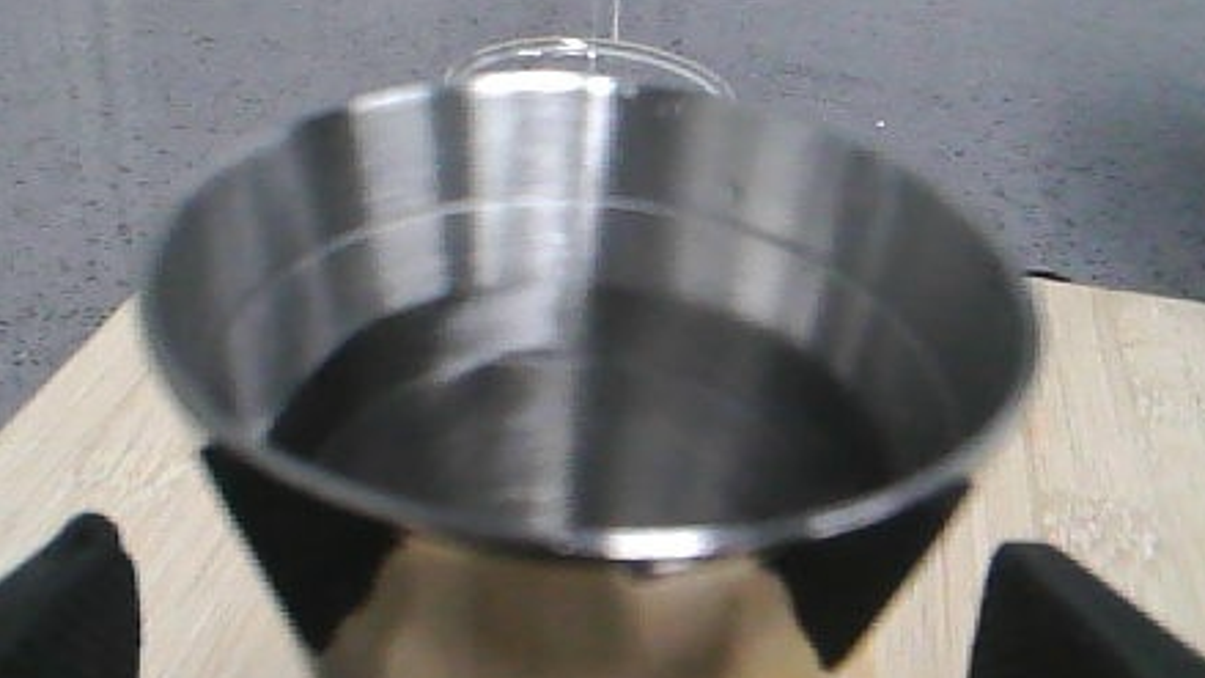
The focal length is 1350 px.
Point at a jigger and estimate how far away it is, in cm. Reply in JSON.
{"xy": [594, 385], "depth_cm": 14.7}
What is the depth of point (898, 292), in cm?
13.0
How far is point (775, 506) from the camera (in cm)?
13.6
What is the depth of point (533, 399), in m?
0.15
